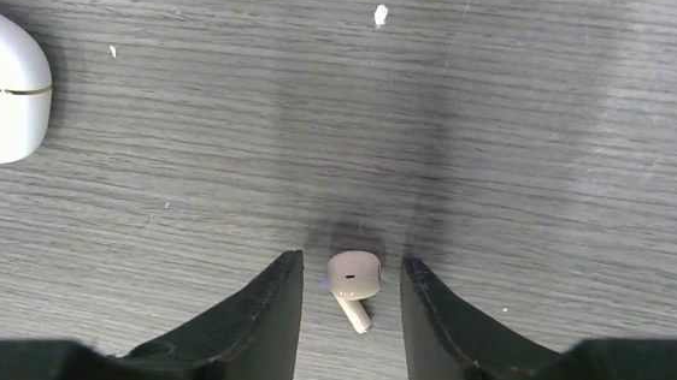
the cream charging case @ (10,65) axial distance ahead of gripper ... 30 mm.
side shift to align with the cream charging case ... Left: 92 mm.
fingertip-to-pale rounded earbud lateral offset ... Right: 1 mm.
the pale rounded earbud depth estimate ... 148 mm.
